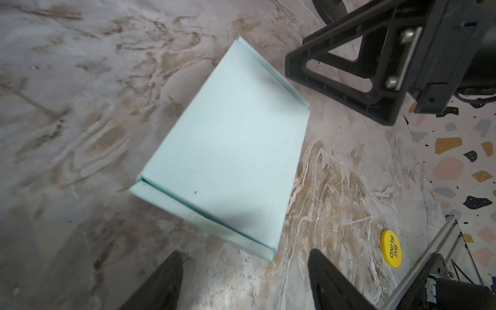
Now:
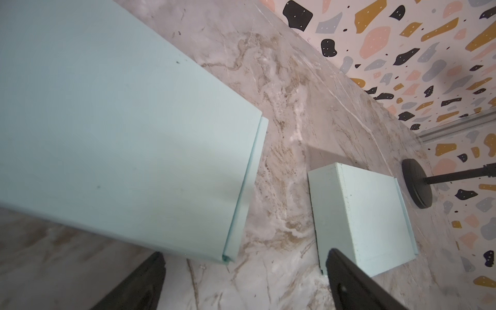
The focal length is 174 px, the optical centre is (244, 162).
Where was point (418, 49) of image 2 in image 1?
out of view
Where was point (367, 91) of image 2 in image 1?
out of view
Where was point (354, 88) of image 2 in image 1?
out of view
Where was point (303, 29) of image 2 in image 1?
out of view
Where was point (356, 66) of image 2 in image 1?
out of view
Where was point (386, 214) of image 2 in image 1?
out of view
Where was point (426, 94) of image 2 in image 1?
out of view
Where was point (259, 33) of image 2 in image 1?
out of view
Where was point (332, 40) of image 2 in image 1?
out of view
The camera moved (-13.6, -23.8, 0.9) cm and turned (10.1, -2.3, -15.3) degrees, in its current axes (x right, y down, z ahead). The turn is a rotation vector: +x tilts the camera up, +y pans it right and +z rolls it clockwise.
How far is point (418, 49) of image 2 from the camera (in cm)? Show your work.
In image 1: out of view, so can't triangulate
Depth ≈ 37.0 cm
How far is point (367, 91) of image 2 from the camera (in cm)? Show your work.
In image 1: out of view, so can't triangulate
Depth ≈ 47.4 cm
